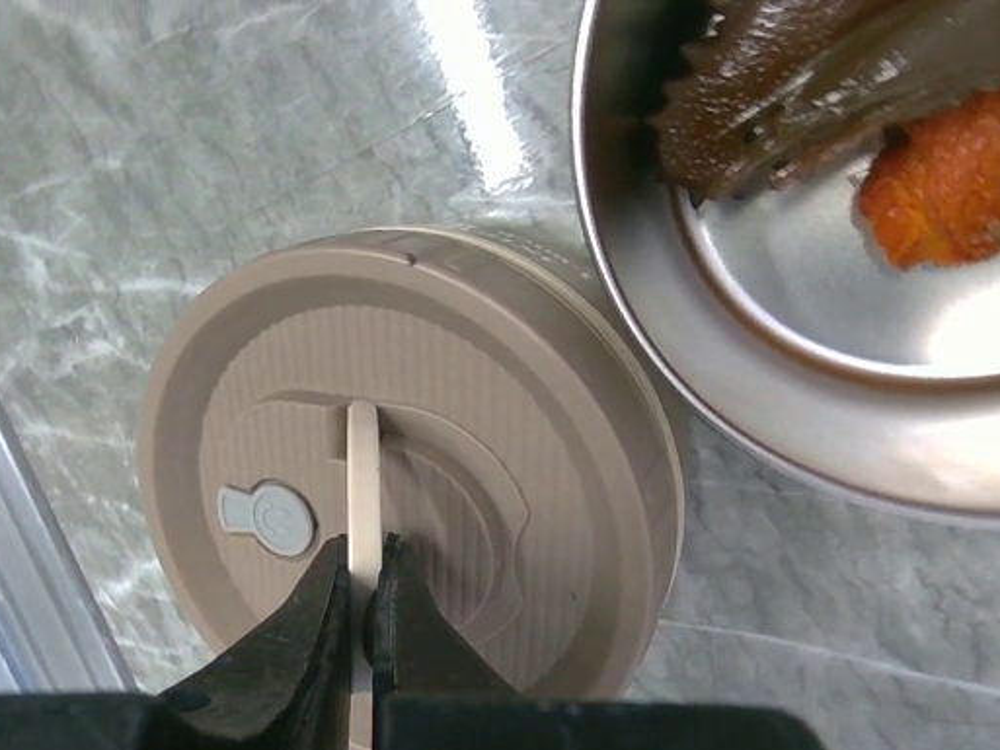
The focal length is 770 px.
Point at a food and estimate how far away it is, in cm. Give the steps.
Position in the image: (934, 189)
Edge pixels: (932, 117), (932, 262)
Size in pixels = 262 - 117 = 145 px
Physical size ~ 2.5 cm
Distance from the camera = focal length * physical size / size in pixels = 770 * 2.5 / 145 = 13.3 cm
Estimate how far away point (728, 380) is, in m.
0.13
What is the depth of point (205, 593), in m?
0.18
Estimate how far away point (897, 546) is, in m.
0.17
